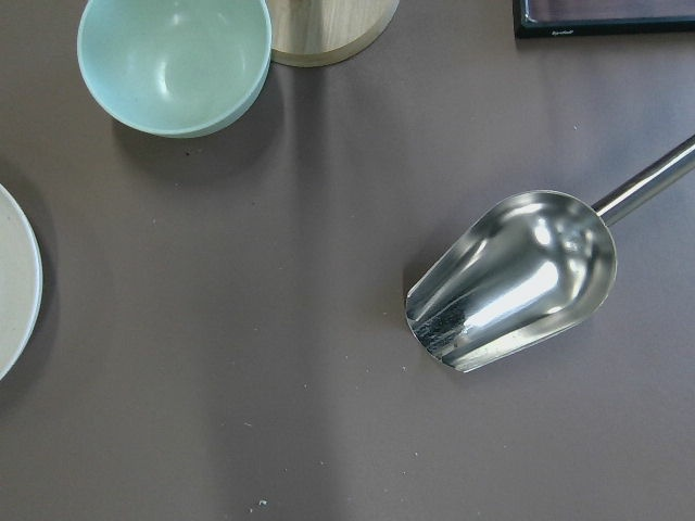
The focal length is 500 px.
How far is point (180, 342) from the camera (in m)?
0.381
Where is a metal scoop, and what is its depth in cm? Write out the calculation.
Position in the image: (529, 271)
Edge pixels: (532, 191), (590, 314)
Size in the image = √((590 − 532)² + (314 − 191)²) = 136 px
Real size ≈ 9.2 cm
Depth = focal length × real size / size in the image = 500 × 9.2 / 136 = 33.8 cm
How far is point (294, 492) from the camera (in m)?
0.370
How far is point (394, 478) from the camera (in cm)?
36.9
